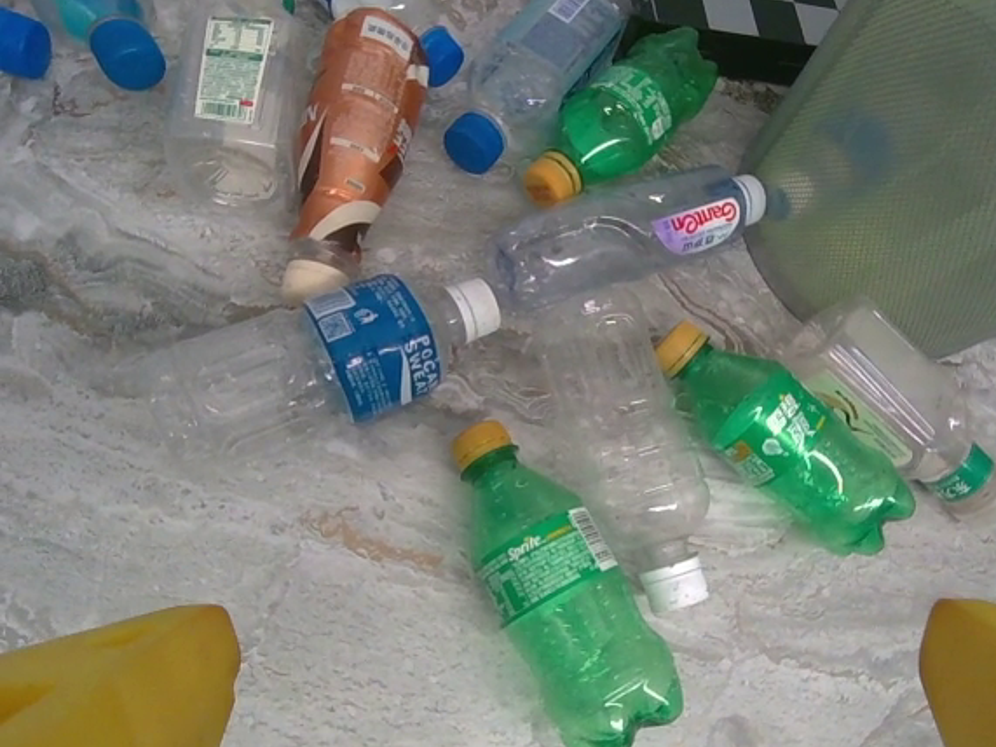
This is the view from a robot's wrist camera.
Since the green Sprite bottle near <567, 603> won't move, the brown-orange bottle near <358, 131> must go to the right in the image to meet it.
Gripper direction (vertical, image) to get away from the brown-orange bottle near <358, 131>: down.
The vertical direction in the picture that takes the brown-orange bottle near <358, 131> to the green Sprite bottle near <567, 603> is down.
